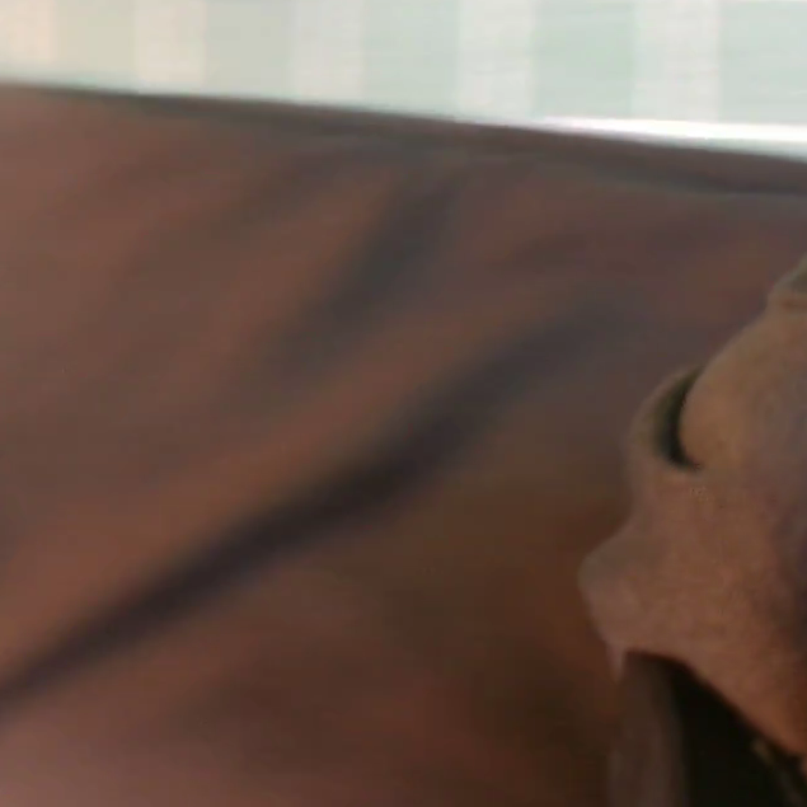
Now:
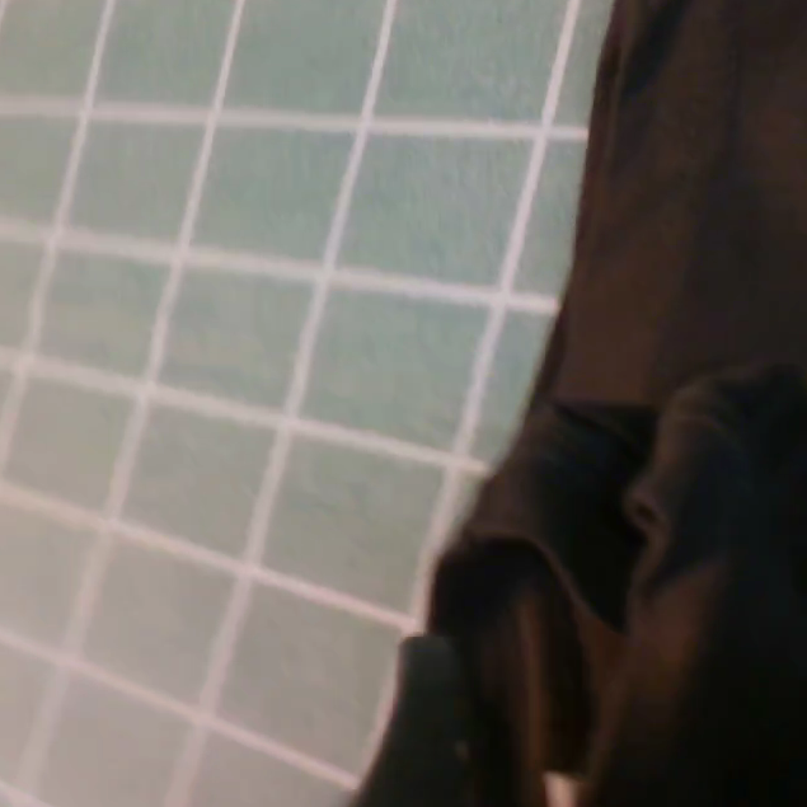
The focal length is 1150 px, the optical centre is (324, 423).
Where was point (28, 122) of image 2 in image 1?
out of view
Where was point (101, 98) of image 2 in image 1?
out of view
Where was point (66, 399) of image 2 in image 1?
out of view
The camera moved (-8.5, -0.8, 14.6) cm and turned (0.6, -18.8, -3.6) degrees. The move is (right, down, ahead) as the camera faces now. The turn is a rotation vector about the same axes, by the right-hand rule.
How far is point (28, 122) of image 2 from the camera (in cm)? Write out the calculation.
Same point in image 1: out of view, so can't triangulate
Depth by eye ≈ 35.7 cm
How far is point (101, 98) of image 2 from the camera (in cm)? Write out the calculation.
Same point in image 1: out of view, so can't triangulate
Depth by eye ≈ 34.0 cm
